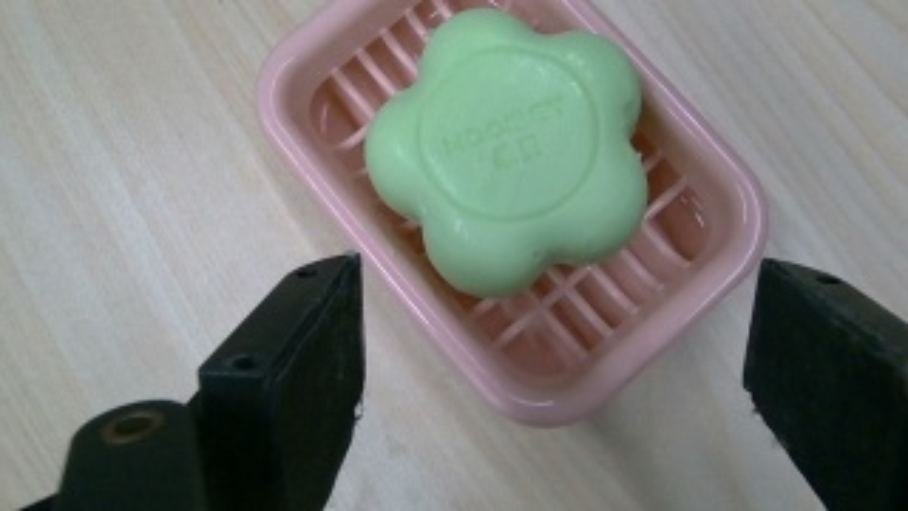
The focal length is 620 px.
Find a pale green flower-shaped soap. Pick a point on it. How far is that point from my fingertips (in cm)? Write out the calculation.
Where the fingertips would meet: at (544, 285), depth ≈ 11.2 cm
Pale green flower-shaped soap: at (503, 157), depth ≈ 13.2 cm
Ahead = object depth − fingertip depth = 13.2 − 11.2 = 2.0 cm
Right of the fingertips ≈ -0.7 cm
Down from the fingertips ≈ -2.6 cm
Straight-line distance = √(ahead² + right² + down²) = √(2.0² + (-0.7)² + (-2.6)²) = 3.4 cm
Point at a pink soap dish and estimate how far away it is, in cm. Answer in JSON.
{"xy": [549, 347], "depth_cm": 16.1}
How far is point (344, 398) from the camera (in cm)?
8.8
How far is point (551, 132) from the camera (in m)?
0.132
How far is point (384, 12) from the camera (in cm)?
16.4
